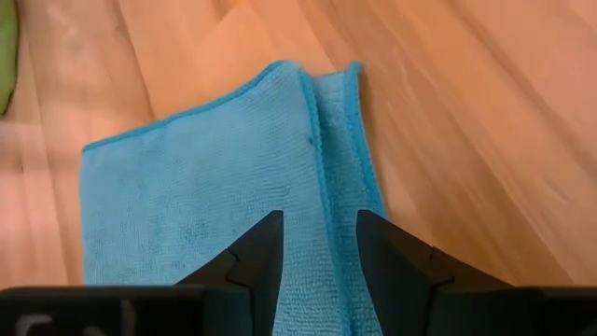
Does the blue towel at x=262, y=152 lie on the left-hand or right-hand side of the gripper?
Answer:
Left
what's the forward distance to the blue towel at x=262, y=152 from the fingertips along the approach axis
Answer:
Roughly 5.3 centimetres
